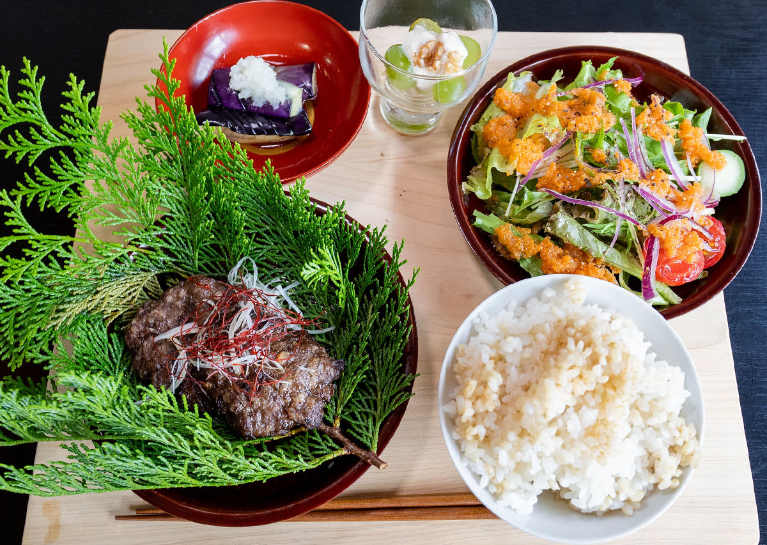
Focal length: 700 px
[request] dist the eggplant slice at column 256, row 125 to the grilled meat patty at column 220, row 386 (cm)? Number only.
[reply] 16.7
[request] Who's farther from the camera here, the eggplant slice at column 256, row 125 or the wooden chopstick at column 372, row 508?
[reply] eggplant slice
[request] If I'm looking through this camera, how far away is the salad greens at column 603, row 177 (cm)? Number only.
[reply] 37.3
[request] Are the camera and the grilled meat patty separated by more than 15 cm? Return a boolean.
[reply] true
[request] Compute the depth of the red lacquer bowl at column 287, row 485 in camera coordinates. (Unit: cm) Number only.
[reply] 33.9
